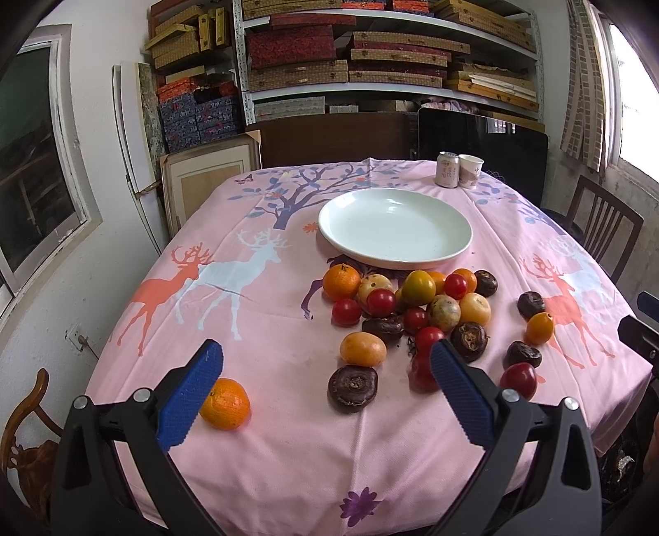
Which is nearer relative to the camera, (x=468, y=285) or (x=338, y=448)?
(x=338, y=448)

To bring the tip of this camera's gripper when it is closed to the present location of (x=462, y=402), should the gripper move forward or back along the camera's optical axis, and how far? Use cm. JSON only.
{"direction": "back", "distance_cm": 5.6}

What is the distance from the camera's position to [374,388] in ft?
0.66

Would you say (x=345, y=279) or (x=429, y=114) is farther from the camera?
(x=429, y=114)

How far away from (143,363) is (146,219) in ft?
4.57

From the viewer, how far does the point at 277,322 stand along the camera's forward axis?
0.28m

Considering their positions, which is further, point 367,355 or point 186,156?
point 186,156

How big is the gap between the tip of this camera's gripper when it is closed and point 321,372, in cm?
12.0

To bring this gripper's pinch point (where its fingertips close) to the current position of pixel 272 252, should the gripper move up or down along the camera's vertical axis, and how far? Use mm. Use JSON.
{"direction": "up", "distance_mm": 66}

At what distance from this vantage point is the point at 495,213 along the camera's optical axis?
18.25 inches

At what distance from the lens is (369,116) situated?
1171 millimetres

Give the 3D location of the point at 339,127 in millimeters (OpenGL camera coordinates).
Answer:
(72, 777, -1212)

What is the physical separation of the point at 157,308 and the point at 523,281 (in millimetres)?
537

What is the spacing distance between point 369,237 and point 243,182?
500 millimetres

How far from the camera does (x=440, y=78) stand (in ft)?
3.30

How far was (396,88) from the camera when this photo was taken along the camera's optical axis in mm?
1082

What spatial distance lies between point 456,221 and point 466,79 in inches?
50.44

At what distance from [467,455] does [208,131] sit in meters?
1.72

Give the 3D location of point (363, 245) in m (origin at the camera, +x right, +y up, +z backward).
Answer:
(0.059, 0.040, -0.389)

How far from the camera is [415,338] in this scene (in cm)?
23.7

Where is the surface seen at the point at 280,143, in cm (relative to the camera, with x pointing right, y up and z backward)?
(-24.9, 70.6, -125.3)

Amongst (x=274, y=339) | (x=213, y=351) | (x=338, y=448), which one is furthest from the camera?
(x=274, y=339)

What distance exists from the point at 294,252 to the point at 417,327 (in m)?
0.23

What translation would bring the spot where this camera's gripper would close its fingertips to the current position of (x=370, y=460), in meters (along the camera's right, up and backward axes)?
(0.033, -0.104, -0.017)

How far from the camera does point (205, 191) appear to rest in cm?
129.7

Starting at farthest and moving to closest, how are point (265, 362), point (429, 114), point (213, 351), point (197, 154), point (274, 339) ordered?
point (197, 154)
point (429, 114)
point (274, 339)
point (265, 362)
point (213, 351)

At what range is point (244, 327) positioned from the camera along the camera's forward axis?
0.911 feet
